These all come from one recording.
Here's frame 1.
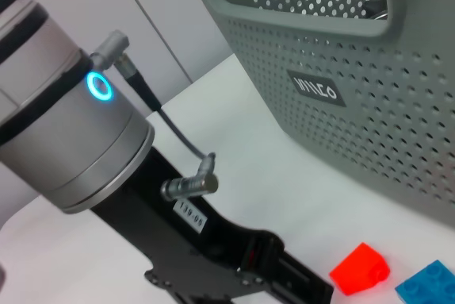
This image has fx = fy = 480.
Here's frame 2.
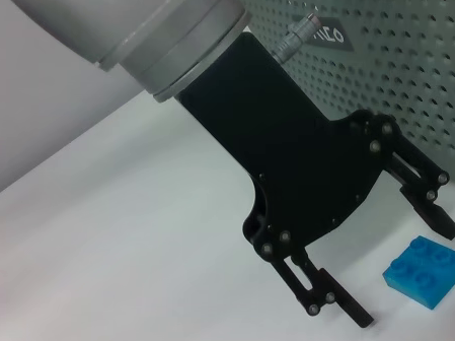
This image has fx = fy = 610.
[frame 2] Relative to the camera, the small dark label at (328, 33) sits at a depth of 34.6 cm.
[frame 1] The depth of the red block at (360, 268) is 29.3 cm.
